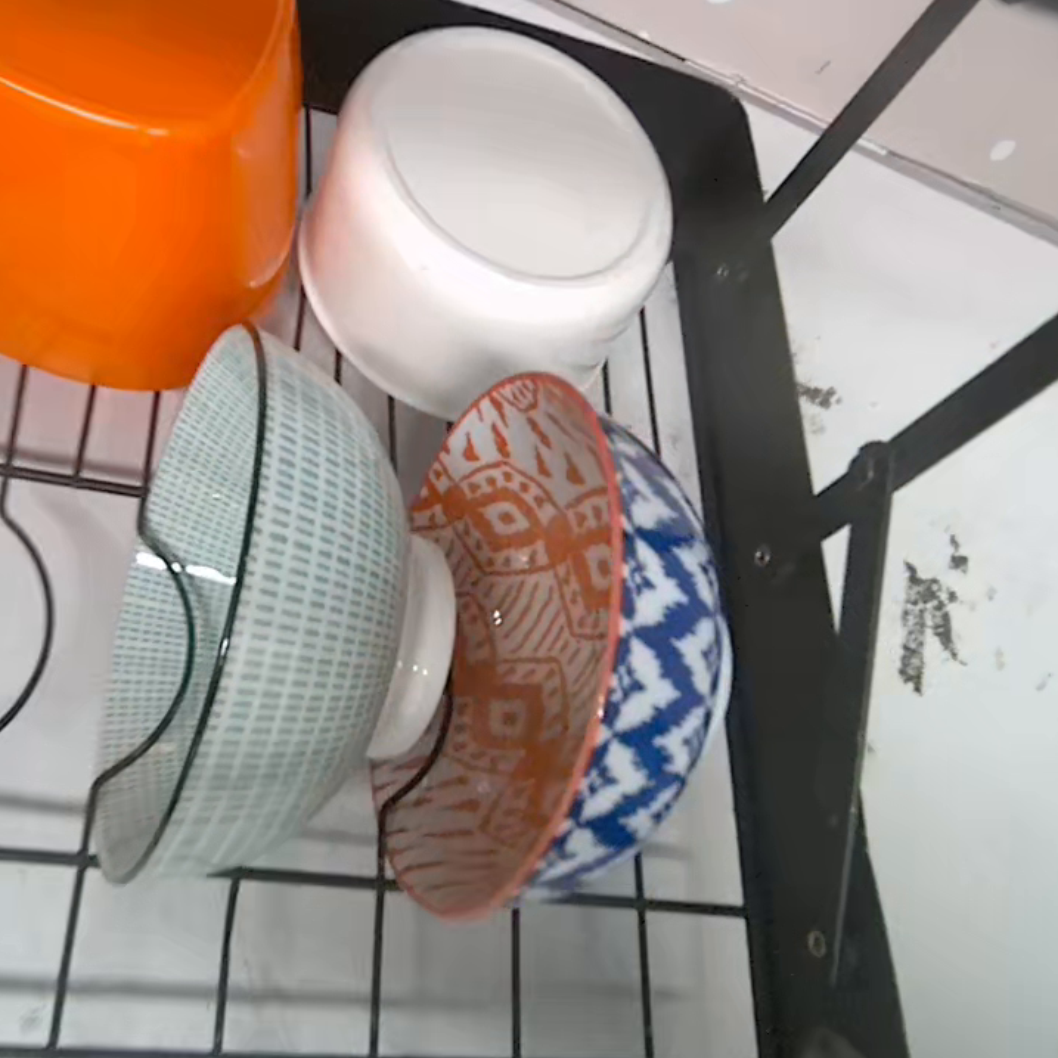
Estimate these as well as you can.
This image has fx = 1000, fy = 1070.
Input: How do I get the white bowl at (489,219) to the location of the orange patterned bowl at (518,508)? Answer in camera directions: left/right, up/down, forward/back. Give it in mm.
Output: 3 mm to the right, 74 mm down and 35 mm back
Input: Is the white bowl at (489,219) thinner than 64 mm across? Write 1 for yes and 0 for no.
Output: 0
